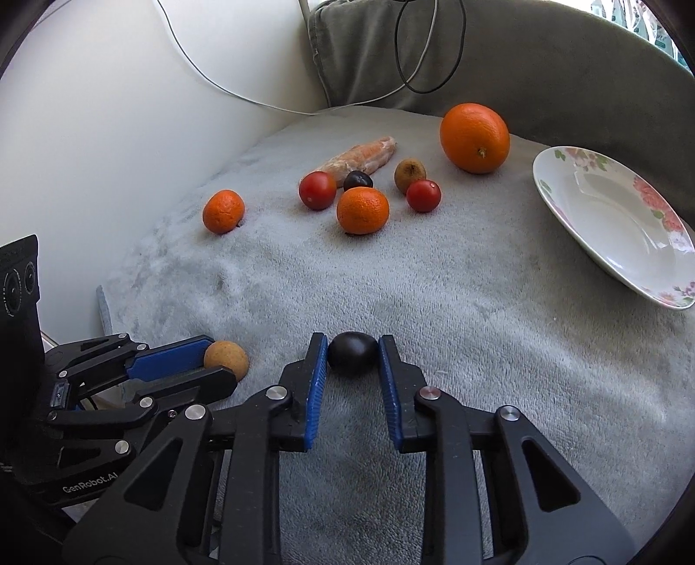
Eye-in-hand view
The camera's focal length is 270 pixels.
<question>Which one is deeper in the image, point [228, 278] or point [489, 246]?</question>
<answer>Point [228, 278].</answer>
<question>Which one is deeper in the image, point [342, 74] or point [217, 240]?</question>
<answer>Point [342, 74].</answer>
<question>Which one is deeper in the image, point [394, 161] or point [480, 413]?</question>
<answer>Point [394, 161].</answer>
